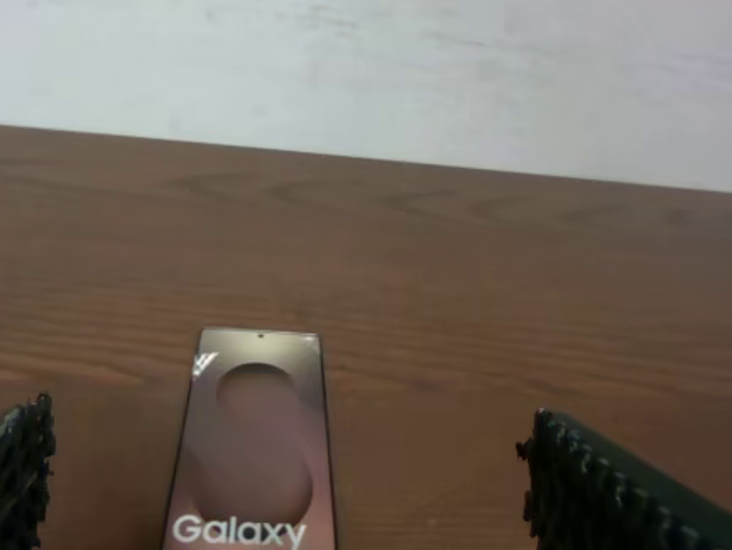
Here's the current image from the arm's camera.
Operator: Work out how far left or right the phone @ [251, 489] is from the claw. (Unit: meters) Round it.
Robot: Left 0.02 meters.
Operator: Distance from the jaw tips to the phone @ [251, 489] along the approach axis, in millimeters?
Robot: 109 millimeters.
